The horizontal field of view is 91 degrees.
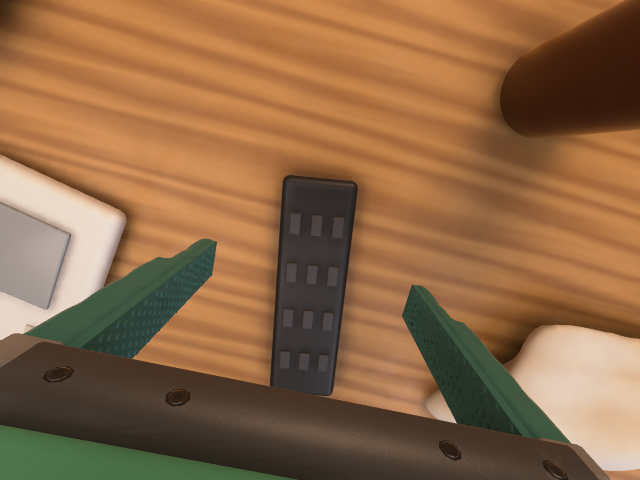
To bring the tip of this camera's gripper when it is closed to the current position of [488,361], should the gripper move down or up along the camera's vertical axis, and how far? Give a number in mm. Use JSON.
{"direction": "down", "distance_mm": 24}

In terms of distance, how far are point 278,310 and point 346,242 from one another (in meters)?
0.083

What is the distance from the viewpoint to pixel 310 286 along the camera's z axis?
262 millimetres

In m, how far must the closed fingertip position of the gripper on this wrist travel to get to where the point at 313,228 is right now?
0.053

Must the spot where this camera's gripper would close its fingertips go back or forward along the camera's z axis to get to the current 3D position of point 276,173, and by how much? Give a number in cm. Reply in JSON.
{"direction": "forward", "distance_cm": 5.0}

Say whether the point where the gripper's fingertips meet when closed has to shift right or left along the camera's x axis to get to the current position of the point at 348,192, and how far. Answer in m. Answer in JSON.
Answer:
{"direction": "right", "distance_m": 0.027}

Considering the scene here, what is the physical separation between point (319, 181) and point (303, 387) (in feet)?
0.612

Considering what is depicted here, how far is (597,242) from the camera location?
26.9 cm

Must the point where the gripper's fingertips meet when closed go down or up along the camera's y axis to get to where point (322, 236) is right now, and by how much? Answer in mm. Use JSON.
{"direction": "up", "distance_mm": 29}

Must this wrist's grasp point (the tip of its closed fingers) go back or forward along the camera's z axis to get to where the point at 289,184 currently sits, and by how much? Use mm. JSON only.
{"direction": "forward", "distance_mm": 35}

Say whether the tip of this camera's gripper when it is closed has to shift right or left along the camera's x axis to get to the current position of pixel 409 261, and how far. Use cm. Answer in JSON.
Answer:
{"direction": "right", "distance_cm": 8.4}

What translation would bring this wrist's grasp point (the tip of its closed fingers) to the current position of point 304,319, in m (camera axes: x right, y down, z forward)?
(-0.008, 0.041, 0.059)

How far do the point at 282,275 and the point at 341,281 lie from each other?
4.9cm

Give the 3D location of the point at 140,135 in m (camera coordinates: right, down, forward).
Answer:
(-0.143, -0.083, 0.250)

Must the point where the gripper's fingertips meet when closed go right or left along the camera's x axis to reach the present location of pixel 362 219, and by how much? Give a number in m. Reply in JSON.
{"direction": "right", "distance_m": 0.041}

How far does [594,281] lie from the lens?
27.8 centimetres

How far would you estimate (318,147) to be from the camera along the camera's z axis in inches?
9.90

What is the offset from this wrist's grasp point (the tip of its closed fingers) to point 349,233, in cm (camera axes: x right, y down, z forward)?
(2.9, -3.1, 4.5)

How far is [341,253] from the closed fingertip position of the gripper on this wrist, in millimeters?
55

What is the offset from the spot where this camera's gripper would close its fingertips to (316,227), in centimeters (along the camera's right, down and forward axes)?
(0.2, -3.6, 3.9)
